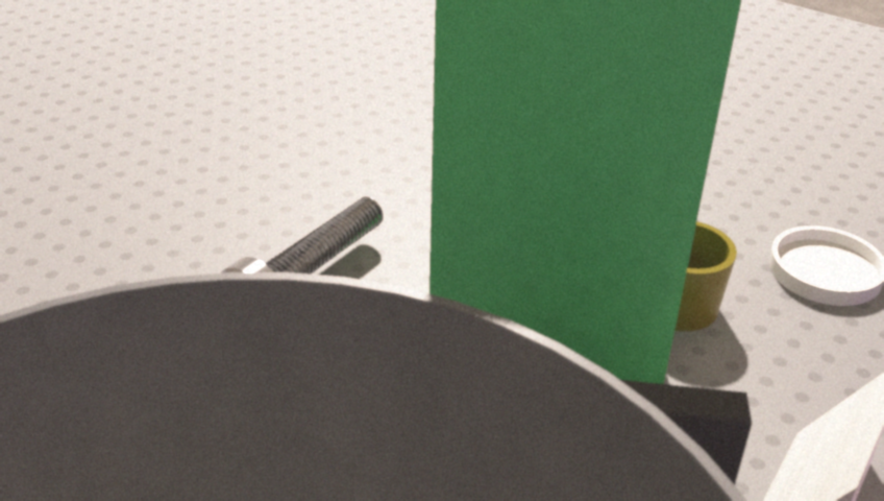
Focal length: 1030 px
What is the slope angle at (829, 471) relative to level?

Roughly 64 degrees

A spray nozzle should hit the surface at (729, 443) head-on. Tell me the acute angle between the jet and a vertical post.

Roughly 90 degrees

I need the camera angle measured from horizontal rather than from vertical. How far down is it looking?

Roughly 36 degrees

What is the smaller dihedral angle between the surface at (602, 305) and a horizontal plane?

Roughly 90 degrees

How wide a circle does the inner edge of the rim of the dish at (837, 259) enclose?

Roughly 5 centimetres

